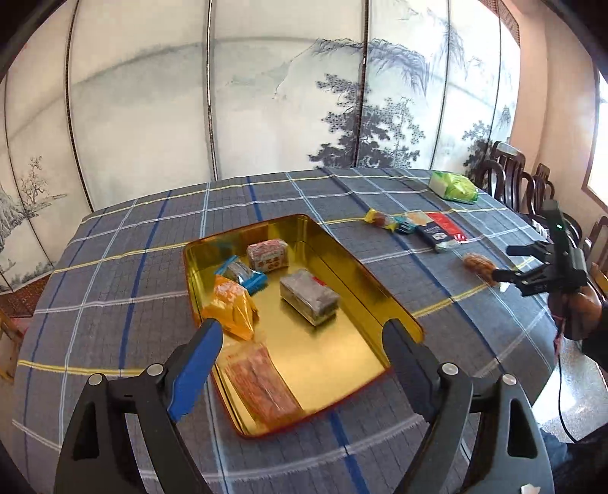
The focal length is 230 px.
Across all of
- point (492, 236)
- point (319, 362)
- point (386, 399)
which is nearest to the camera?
point (386, 399)

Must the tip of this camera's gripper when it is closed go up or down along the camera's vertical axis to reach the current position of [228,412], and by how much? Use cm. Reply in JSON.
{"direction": "down", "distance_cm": 7.0}

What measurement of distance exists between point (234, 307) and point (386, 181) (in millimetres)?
550

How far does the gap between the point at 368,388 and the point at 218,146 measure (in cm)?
72.6

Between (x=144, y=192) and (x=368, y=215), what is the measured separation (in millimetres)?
701

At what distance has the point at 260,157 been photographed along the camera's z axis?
2.319ft

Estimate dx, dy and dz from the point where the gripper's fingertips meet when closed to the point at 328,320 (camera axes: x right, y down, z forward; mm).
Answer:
(30, 35, 123)

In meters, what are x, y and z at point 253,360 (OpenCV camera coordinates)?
(-0.044, 0.091, 0.191)

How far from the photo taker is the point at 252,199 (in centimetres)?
47.3

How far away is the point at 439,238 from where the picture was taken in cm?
36.1

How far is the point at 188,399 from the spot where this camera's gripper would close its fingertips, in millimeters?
78

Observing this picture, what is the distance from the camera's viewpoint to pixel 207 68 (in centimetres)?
46.5

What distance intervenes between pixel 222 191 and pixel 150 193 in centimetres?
35.4

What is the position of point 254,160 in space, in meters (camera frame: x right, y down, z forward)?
(-0.156, -0.316, 0.707)

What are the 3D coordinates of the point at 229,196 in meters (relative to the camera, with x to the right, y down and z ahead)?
(-0.161, -0.135, 0.488)

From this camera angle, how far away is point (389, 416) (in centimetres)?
16.6

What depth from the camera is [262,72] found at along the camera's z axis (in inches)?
20.63

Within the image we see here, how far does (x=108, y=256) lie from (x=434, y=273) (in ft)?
1.827

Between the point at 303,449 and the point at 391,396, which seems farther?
the point at 391,396

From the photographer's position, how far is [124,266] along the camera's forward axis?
11.85 inches

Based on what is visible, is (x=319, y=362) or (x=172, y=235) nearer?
(x=319, y=362)

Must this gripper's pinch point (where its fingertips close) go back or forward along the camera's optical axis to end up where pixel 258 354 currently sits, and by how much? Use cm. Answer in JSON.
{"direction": "forward", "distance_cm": 6.5}

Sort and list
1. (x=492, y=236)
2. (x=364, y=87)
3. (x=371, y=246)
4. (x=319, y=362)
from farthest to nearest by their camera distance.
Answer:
(x=364, y=87) > (x=492, y=236) > (x=371, y=246) > (x=319, y=362)

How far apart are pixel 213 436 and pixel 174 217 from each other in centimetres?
40.4

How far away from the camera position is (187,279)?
0.729ft

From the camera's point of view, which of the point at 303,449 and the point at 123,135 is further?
the point at 123,135

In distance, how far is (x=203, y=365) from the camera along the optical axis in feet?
0.276
